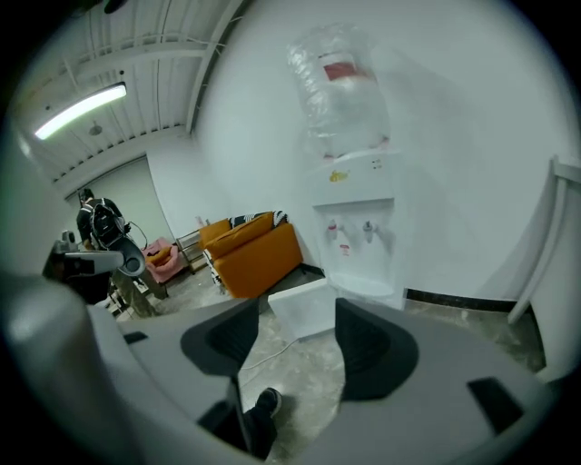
1. Compare the depth of the spot at pixel (413, 194) and the orange sofa near (255, 255); which is closer to the camera?
The spot at pixel (413, 194).
2. depth from camera for the spot at pixel (334, 347)
I need it in millimetres.
Roughly 600 millimetres.
3. What's the distance from my viewpoint to the white box near (309, 304) in millimetres?
Roughly 613 millimetres.
